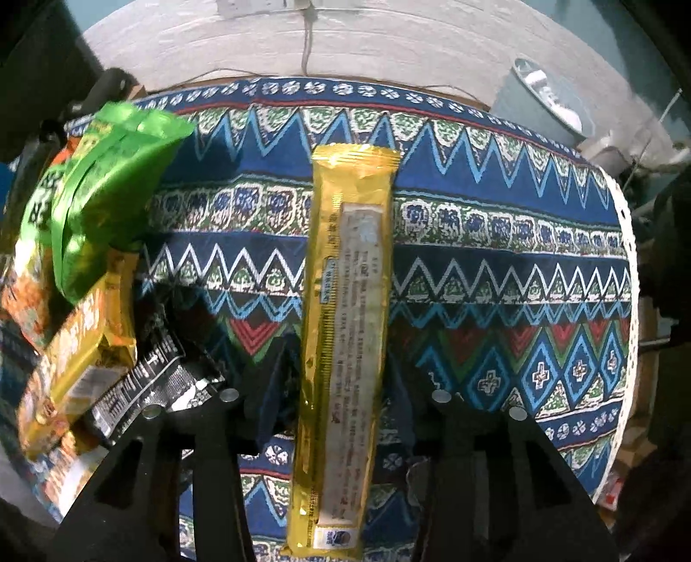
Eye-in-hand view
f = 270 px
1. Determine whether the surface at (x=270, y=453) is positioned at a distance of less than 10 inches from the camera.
yes
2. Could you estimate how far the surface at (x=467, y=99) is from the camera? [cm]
~57.0 centimeters
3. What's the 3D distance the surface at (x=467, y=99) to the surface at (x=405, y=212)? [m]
~0.740 meters
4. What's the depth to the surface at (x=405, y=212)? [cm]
~13.2 centimeters
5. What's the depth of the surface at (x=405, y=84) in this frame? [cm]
~57.6 centimeters
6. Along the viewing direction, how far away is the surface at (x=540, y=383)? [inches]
~4.4 inches
